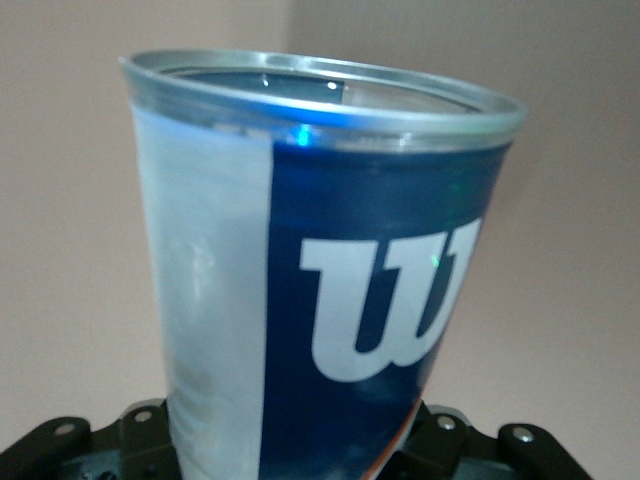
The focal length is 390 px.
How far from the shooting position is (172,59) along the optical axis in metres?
0.17

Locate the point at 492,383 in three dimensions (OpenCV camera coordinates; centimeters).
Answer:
(9.7, 8.0, 22.0)

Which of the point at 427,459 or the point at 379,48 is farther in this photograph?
the point at 379,48

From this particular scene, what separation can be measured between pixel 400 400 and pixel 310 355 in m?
0.03

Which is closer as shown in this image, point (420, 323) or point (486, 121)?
point (420, 323)

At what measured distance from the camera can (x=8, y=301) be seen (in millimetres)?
230

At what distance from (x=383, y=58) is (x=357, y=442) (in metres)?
0.16

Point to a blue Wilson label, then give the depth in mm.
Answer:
(331,300), 82 mm

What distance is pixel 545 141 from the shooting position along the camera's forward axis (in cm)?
18.0

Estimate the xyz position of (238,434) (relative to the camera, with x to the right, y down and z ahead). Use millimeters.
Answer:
(-19, 43, 88)

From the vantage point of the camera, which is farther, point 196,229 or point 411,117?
point 411,117

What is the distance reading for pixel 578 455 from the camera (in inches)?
9.07

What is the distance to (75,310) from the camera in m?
0.23

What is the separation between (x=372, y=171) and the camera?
82mm

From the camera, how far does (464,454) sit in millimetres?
102

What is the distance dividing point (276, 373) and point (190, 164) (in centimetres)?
5.0

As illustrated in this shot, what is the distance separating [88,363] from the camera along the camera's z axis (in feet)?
0.78
